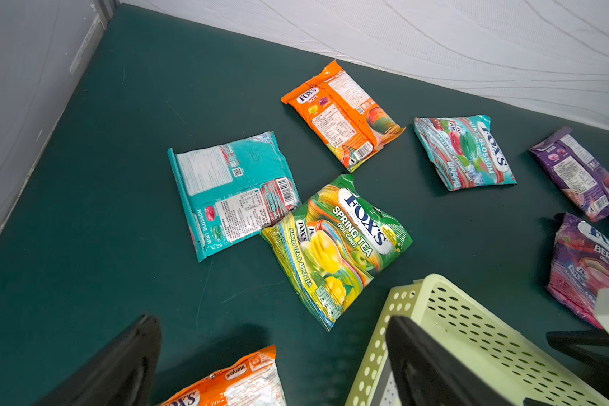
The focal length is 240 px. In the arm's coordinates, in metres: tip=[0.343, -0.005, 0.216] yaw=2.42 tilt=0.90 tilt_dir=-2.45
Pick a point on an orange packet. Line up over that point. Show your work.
Orange packet: at (350, 122)
Where the gripper would land: (241, 315)
Offset right in the image ≈ 0.159 m
Offset up in the image ≈ 0.258 m
Image right, in the arm's axes = (cos(yaw), sin(yaw)) = (cos(2.42), sin(2.42)) = (-0.751, 0.661)
Image up, in the arm's axes = (-sin(yaw), cos(yaw)) = (-0.661, -0.751)
Move = offset right × image right + offset up × image up = 0.159 × (-0.751, 0.661) + 0.258 × (-0.661, -0.751) = (-0.290, -0.089) m
Goal = tip + move = (0.343, -0.005) + (-0.290, -0.089) = (0.053, -0.094) m
Length of the move = √((-0.290)² + (-0.089)²) = 0.303 m
Lined up before moving (within 0.02 m)? 0.303 ≥ 0.02, so no
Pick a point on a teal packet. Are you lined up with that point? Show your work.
Teal packet: at (233, 179)
Where the gripper would land: (241, 315)
Offset right in the image ≈ -0.020 m
Offset up in the image ≈ 0.149 m
Image right, in the arm's axes = (cos(yaw), sin(yaw)) = (cos(2.42), sin(2.42)) = (-0.751, 0.661)
Image up, in the arm's axes = (-sin(yaw), cos(yaw)) = (-0.661, -0.751)
Move = offset right × image right + offset up × image up = -0.020 × (-0.751, 0.661) + 0.149 × (-0.661, -0.751) = (-0.083, -0.125) m
Goal = tip + move = (0.343, -0.005) + (-0.083, -0.125) = (0.260, -0.130) m
Length of the move = √((-0.083)² + (-0.125)²) = 0.150 m
Lined up (within 0.02 m)? 0.150 ≥ 0.02, so no
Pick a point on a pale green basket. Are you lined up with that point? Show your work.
Pale green basket: at (506, 360)
Where the gripper would land: (241, 315)
Offset right in the image ≈ 0.284 m
Offset up in the image ≈ -0.044 m
Image right, in the arm's axes = (cos(yaw), sin(yaw)) = (cos(2.42), sin(2.42)) = (-0.751, 0.661)
Image up, in the arm's axes = (-sin(yaw), cos(yaw)) = (-0.661, -0.751)
Move = offset right × image right + offset up × image up = 0.284 × (-0.751, 0.661) + (-0.044) × (-0.661, -0.751) = (-0.184, 0.221) m
Goal = tip + move = (0.343, -0.005) + (-0.184, 0.221) = (0.159, 0.216) m
Length of the move = √((-0.184)² + 0.221²) = 0.288 m
Lined up (within 0.02 m)? 0.288 ≥ 0.02, so no
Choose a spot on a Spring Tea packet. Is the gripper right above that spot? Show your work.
Spring Tea packet: at (338, 239)
Where the gripper would land: (241, 315)
Offset right in the image ≈ 0.119 m
Offset up in the image ≈ 0.082 m
Image right, in the arm's axes = (cos(yaw), sin(yaw)) = (cos(2.42), sin(2.42)) = (-0.751, 0.661)
Image up, in the arm's axes = (-sin(yaw), cos(yaw)) = (-0.661, -0.751)
Move = offset right × image right + offset up × image up = 0.119 × (-0.751, 0.661) + 0.082 × (-0.661, -0.751) = (-0.144, 0.017) m
Goal = tip + move = (0.343, -0.005) + (-0.144, 0.017) = (0.199, 0.012) m
Length of the move = √((-0.144)² + 0.017²) = 0.145 m
Lined up (within 0.02 m)? 0.145 ≥ 0.02, so no
